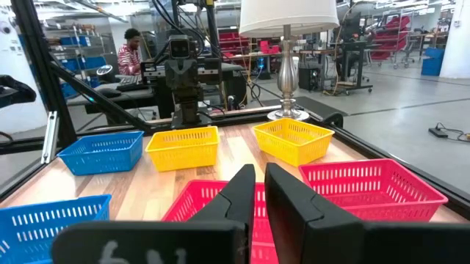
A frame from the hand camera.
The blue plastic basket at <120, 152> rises 6 centimetres from the tabletop.
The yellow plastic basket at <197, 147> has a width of 14 centimetres.
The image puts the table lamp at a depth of 55 centimetres.
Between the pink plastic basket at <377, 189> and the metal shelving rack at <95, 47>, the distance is 390 centimetres.
